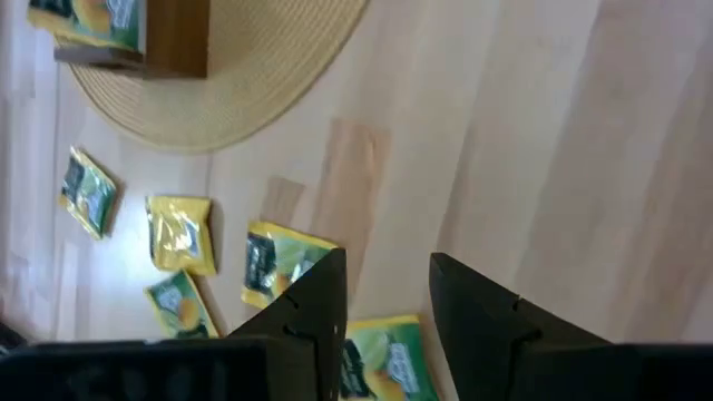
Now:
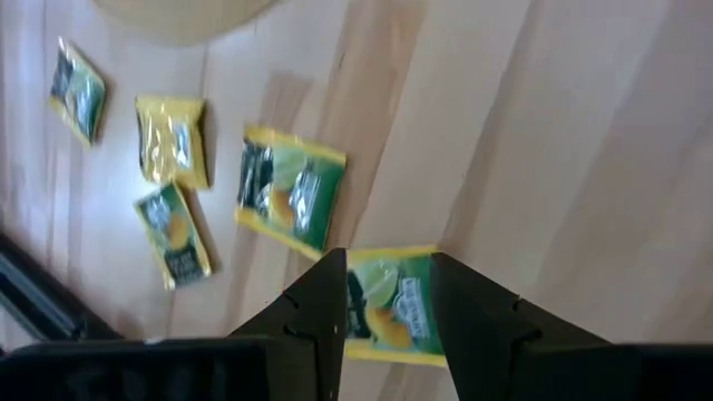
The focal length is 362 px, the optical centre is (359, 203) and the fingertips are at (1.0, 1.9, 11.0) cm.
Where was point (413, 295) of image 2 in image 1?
[403, 358]
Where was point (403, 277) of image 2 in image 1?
[393, 343]
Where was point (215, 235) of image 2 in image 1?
[225, 314]
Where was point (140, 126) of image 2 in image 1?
[151, 222]
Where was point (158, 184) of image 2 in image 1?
[169, 272]
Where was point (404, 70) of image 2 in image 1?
[379, 179]
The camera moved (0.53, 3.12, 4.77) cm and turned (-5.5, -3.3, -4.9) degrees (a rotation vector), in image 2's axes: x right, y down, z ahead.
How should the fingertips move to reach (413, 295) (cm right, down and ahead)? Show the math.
In image 1: (403, 358)
Lens distortion: small
With the camera's turn undone = (403, 358) rotated by (5.5, 3.3, 4.9) degrees = (411, 323)
Disparity in y = 323 - 295 = 28 px
Pixels from centre = 323 - 203 = 120 px
Depth = (focal length * move down - pixels from centre * move ahead) / disparity = (362 * 3.12 - 120 * 4.77) / 28 = (1129.44 - 572.4) / 28 = 557.04 / 28 = 19.9 cm
Right of the camera = (x - centre x) * depth / focal length = (413 - 359) * 19.9 / 362 = 3.0 cm
Down from the camera = (y - centre y) * depth / focal length = (295 - 203) * 19.9 / 362 = 5.1 cm
From the fingertips = (right, down, depth) - fingertips = (3.0, 5.1, 19.9) - (1.0, 1.9, 11.0) = (2.0, 3.2, 8.9) cm
If I closed now, would that point be between the fingertips? no
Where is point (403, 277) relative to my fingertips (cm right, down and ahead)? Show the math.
In image 1: (393, 343)
Lens distortion: small
With the camera's turn undone = (393, 343) rotated by (5.5, 3.3, 4.9) degrees = (402, 308)
Disparity in y = 308 - 277 = 31 px
Pixels from centre = 308 - 203 = 105 px
Depth = (focal length * move down - pixels from centre * move ahead) / disparity = (362 * 3.12 - 105 * 4.77) / 31 = (1129.44 - 500.85) / 31 = 628.59 / 31 = 20.3 cm
Right of the camera = (x - centre x) * depth / focal length = (403 - 359) * 20.3 / 362 = 2.5 cm
Down from the camera = (y - centre y) * depth / focal length = (277 - 203) * 20.3 / 362 = 4.1 cm
From the fingertips = (right, down, depth) - fingertips = (2.5, 4.1, 20.3) - (1.0, 1.9, 11.0) = (1.5, 2.2, 9.3) cm
If I closed now, would that point be between the fingertips? no
